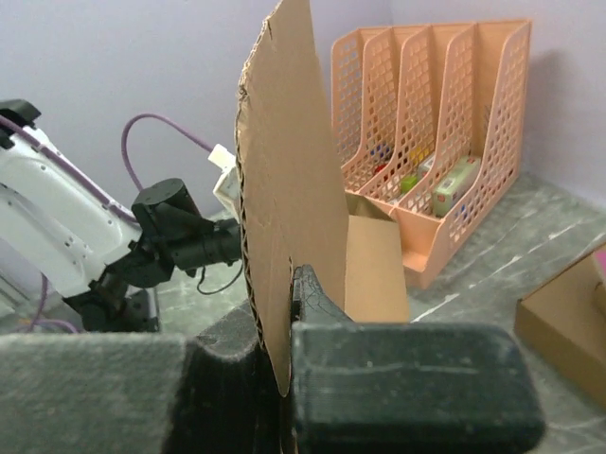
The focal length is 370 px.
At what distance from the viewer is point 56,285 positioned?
51.3cm

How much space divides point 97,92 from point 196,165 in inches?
9.26

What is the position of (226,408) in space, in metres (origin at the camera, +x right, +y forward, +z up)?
(-0.011, 0.048, -0.024)

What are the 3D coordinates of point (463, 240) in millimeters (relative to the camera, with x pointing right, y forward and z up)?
(247, 597, -26)

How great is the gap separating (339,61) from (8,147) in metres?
0.557

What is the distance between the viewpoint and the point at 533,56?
59.0cm

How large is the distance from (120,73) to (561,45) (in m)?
0.742

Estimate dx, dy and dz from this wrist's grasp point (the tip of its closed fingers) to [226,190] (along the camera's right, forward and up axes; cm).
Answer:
(-9.5, 29.0, 5.7)

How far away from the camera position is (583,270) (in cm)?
43.7

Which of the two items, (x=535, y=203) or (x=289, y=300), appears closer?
(x=289, y=300)

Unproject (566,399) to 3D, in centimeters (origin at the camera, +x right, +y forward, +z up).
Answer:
(27.6, 39.6, -18.9)

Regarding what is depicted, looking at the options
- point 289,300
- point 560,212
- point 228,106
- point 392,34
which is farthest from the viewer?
point 228,106

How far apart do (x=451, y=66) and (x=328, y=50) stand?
34.8 cm

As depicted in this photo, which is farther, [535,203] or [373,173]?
[373,173]

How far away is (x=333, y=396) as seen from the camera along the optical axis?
0.098ft

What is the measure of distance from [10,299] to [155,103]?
533 mm

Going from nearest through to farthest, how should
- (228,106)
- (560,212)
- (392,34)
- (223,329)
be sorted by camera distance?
(223,329), (560,212), (392,34), (228,106)

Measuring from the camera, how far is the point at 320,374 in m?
0.031

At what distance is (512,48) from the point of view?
20.19 inches

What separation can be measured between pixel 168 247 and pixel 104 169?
16.05 inches

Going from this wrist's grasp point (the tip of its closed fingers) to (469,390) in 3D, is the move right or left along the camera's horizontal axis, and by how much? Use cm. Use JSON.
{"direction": "right", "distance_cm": 1.6}

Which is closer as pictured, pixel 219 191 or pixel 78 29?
pixel 219 191

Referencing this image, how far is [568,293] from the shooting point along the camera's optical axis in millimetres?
422

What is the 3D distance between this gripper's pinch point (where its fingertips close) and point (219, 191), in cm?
31.3

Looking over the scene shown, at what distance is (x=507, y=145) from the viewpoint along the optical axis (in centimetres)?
61.2

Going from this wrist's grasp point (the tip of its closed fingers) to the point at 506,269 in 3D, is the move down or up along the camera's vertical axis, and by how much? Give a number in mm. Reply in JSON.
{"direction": "down", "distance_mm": 49}

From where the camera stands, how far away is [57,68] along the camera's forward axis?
0.649 metres
